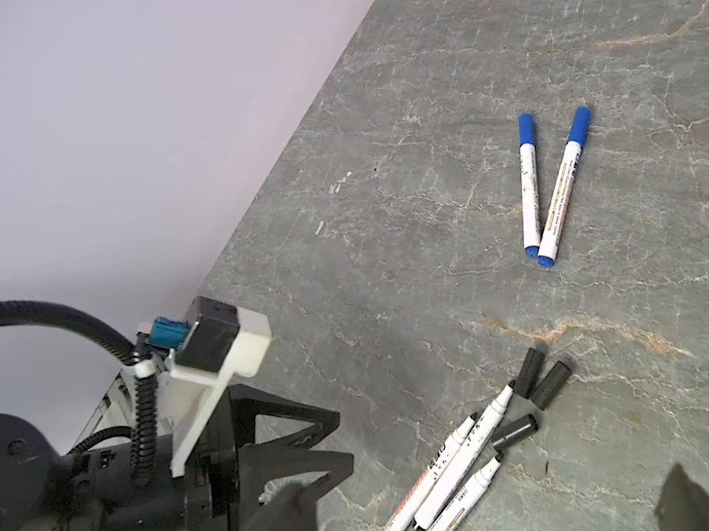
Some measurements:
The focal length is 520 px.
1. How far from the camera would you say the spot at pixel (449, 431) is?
16.7 in
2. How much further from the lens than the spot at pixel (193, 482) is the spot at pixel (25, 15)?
11.1 in
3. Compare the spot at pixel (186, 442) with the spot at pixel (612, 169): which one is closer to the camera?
The spot at pixel (186, 442)
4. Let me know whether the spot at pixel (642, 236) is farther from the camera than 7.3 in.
Yes
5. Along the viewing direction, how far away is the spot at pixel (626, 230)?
14.3 in
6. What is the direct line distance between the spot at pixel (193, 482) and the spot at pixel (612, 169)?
13.9 in
